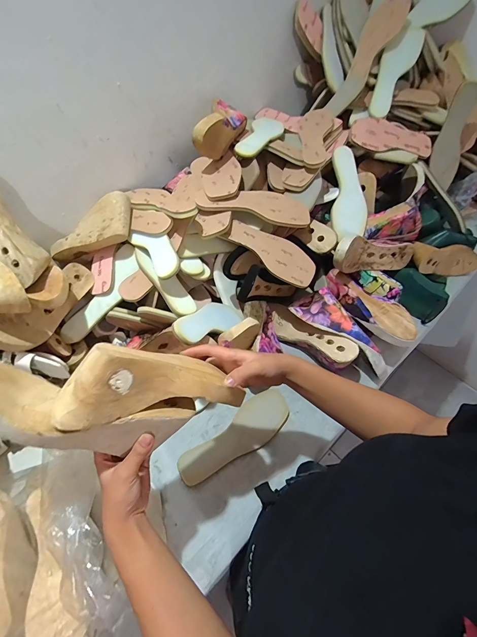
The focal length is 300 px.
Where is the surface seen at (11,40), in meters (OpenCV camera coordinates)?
(-0.350, -0.427, 0.459)

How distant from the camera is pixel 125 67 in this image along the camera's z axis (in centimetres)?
58.2

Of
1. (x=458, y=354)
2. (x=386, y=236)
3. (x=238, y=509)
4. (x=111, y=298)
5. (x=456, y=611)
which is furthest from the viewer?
(x=458, y=354)

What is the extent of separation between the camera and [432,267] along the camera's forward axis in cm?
72.4

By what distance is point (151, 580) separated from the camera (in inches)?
12.29

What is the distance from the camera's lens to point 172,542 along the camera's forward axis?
0.491 m

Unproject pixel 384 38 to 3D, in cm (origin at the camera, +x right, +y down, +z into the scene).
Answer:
(36.4, -69.7, 74.5)

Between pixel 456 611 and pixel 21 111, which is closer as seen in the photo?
pixel 456 611

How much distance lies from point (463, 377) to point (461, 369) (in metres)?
0.038

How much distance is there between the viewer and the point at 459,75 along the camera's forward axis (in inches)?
31.03

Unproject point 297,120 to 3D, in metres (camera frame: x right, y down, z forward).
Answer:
(0.157, -0.528, 0.795)

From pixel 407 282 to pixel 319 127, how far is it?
44.2 cm

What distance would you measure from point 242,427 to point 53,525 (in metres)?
0.329

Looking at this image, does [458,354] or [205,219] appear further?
[458,354]

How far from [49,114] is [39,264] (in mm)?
284

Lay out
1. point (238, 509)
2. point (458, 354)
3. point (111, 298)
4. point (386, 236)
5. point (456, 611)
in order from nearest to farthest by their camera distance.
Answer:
point (456, 611) → point (238, 509) → point (111, 298) → point (386, 236) → point (458, 354)

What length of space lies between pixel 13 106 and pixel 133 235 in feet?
0.897

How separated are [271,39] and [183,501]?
1.148m

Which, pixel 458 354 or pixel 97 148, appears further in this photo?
pixel 458 354

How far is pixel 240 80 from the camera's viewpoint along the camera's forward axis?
3.001ft

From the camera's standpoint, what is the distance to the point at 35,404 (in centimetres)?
32.4

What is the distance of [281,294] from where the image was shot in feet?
2.338

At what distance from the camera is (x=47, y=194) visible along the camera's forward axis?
2.036 ft
